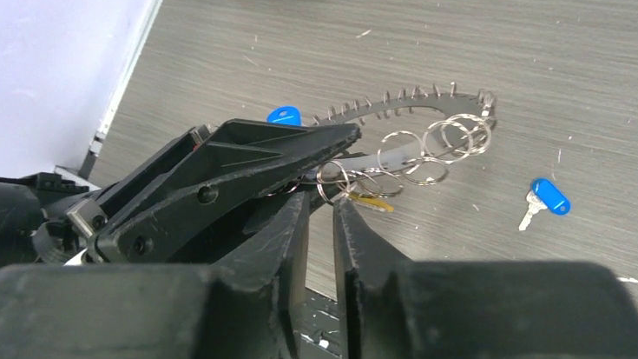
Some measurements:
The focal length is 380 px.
Would the blue tag at pixel (544, 189) survive a crop that discards the right half of the image?
=> no
Seen from behind a backlit sign showing this photo, does the blue tag at pixel (544, 189) appear to the right or left of the blue-tagged key at pixel (292, 113)?
=> left
If a radar at the camera scanned the scene, which of the blue tag at pixel (544, 189) or the blue-tagged key at pixel (292, 113) would give the shorter echo delay?
=> the blue-tagged key
